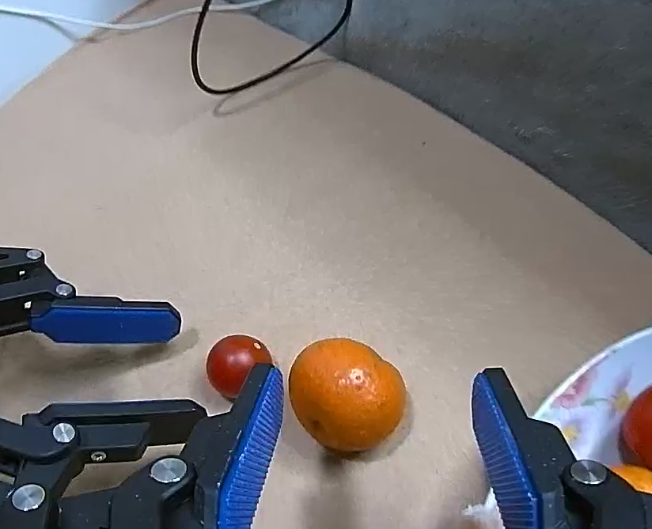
Question: what is distance of the point at column 183, row 461 to the camera
Answer in millimeters. Answer in a sentence.
Answer: The point at column 183, row 461 sits 82 mm from the camera.

Question: Which object lies further away from the lens, the point at column 104, row 222 or the point at column 217, row 55? Answer in a sentence.
Answer: Given the point at column 104, row 222 and the point at column 217, row 55, the farther one from the lens is the point at column 217, row 55.

Question: Checking: how far is the point at column 295, row 348 from my camera right now, in millimeters? Answer in a sentence.
Answer: The distance between the lens and the point at column 295, row 348 is 196 mm.

